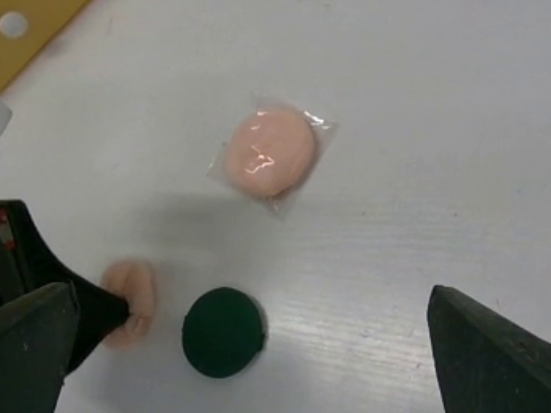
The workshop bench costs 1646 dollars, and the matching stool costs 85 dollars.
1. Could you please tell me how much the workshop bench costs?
1646 dollars
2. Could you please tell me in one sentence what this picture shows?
It shows a white surface holding a round pinkish item in clear wrapping, a dark green disc and another pinkish object beside a black gripper part.
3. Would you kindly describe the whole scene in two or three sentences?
A pale tabletop is seen from close above, with a clear-wrapped, round, peach-coloured item near the middle and a dark green disc below it. Black gripper parts come in from the left and right edges, and one on the left overlaps a second peach-coloured object. In the top left corner there is part of a yellow item with a whitish round spot.
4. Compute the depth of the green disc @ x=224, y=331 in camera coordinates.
Roughly 35.8 cm from the viewpoint.
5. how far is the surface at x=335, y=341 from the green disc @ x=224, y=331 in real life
Straight line: 6.6 cm.
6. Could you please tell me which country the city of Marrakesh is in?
Morocco
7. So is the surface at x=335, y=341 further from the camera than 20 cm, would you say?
yes
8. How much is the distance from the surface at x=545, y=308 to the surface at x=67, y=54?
About 40.1 cm, straight-line.
